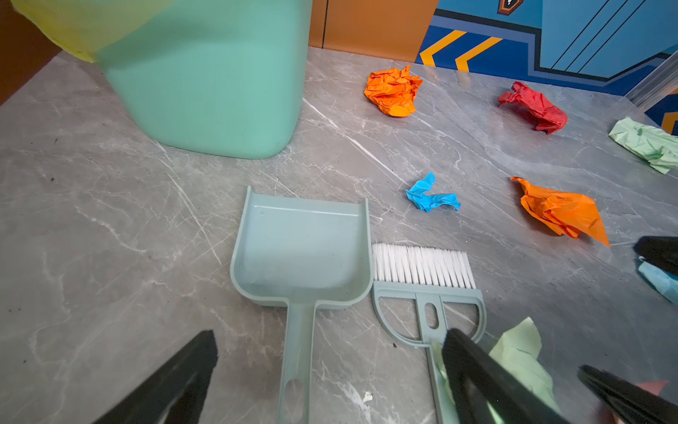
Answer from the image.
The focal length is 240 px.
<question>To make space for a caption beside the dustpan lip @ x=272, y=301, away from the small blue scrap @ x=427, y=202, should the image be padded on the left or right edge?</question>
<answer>left</answer>
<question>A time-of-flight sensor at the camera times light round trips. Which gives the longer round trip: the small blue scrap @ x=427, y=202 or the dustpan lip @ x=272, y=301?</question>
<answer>the small blue scrap</answer>
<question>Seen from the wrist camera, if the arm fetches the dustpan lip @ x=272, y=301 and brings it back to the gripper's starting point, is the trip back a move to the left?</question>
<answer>no</answer>
